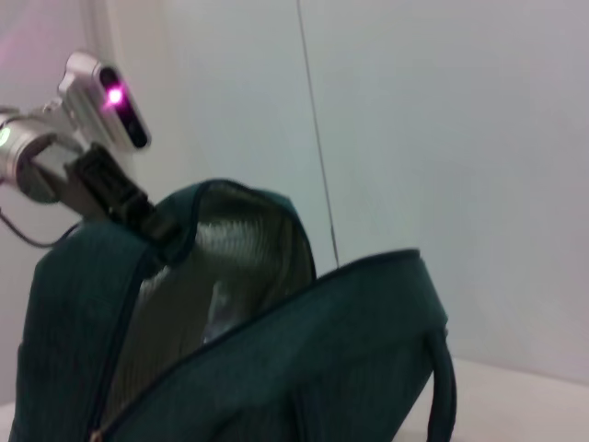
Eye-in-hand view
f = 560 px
Query: Estimate the distance from the camera to the spot at (481, 77). (in meters) Tell me briefly.
Result: Looks like 0.539 m.
Query: Estimate the distance from the camera to the spot at (326, 141). (in meters) Tell me briefly.
Result: Looks like 0.726 m.
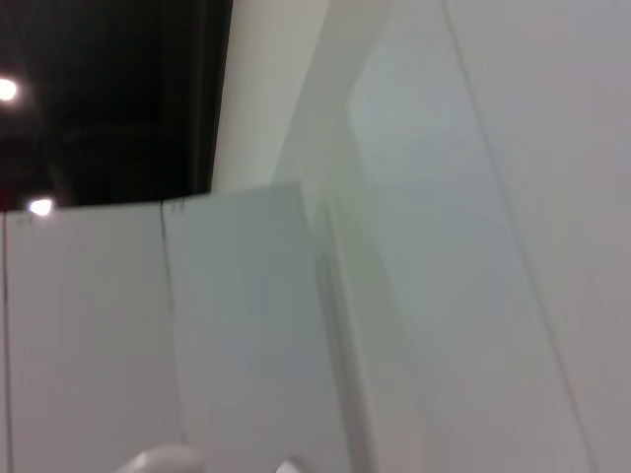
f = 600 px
Query: Estimate the distance from the camera to the spot at (510, 125). (in meters) Tell me briefly.
Result: Looks like 0.661 m.
Query: Estimate the distance from the camera to the spot at (123, 386). (in meters) Tell me briefly.
Result: Looks like 1.340 m.
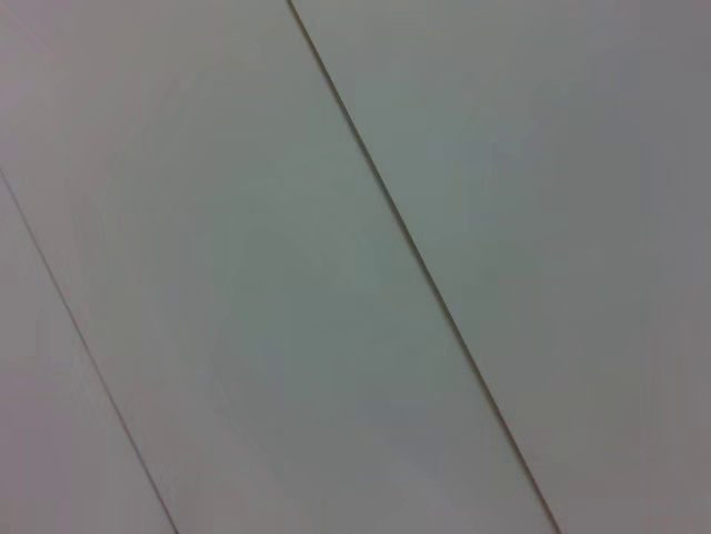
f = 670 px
Query: Estimate the distance from the camera to the spot at (651, 172). (in meters) Tell me briefly.
Result: Looks like 0.349 m.
Query: Estimate the distance from the camera to the spot at (3, 387). (in meters) Tell me briefly.
Result: Looks like 0.734 m.
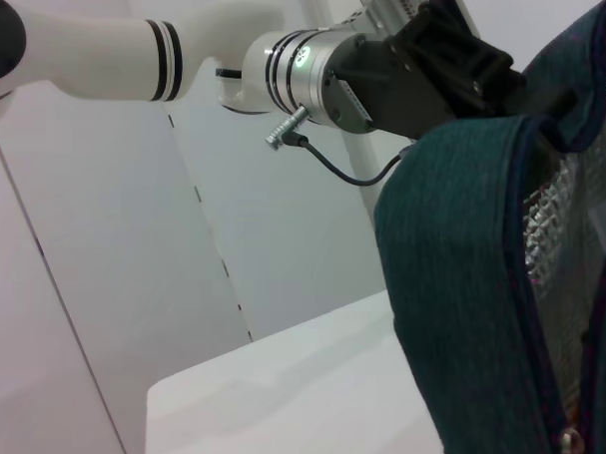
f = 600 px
Query: Estimate the distance from the camera to the spot at (73, 389). (in meters) Tell me briefly.
Result: Looks like 1.378 m.
Query: Estimate the distance from the camera to the spot at (284, 259). (in meters) Tell me briefly.
Result: Looks like 1.429 m.
